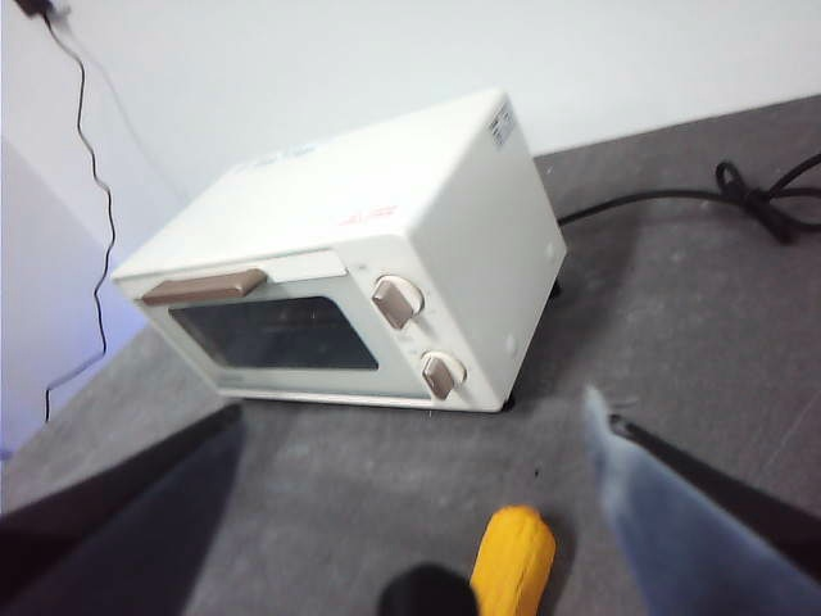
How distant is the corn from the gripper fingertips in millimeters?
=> 259 millimetres
